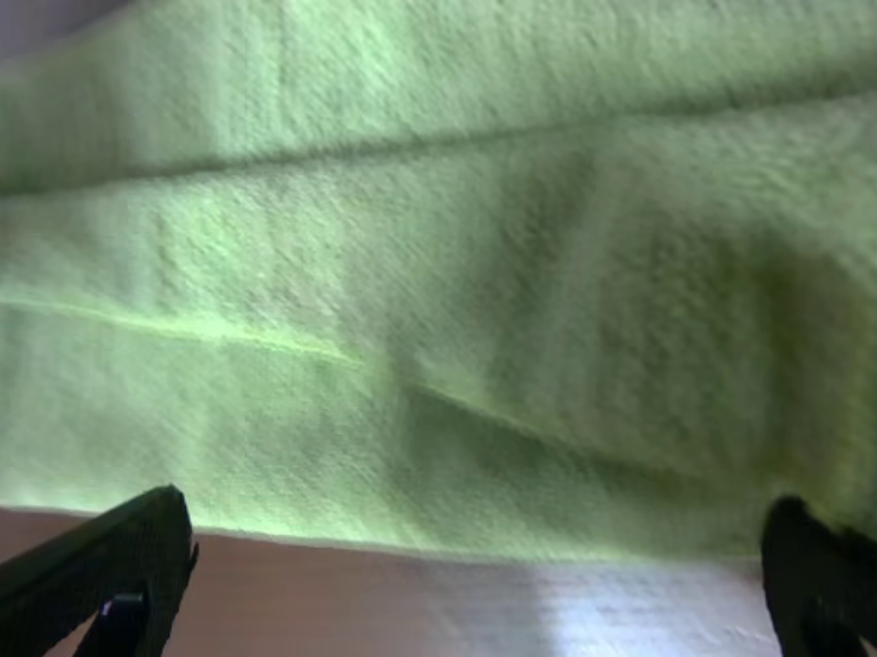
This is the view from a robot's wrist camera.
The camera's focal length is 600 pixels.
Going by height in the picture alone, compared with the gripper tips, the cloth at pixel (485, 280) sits higher.
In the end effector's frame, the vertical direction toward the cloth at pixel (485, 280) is up.
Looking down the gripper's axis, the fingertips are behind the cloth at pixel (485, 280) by 1.7 in.
